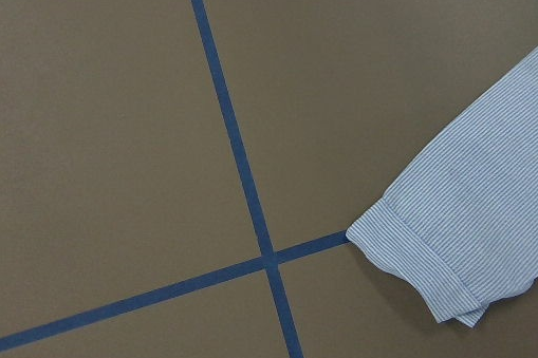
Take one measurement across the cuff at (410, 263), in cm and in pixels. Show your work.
Actual size ≈ 11.2 cm
Endpoints: (362, 215), (471, 325)
Size in the image = √((471 - 362)² + (325 - 215)²) = 155 px
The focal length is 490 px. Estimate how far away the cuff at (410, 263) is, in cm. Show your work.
Distance = focal length × actual size / size in the image = 490 × 11.2 / 155 = 35.4 cm
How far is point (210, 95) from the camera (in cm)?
41.7
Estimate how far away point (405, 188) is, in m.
0.39
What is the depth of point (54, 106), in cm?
41.7
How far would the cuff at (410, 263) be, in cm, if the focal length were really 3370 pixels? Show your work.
Distance = focal length × actual size / size in the image = 3370 × 11.2 / 155 = 243.5 cm
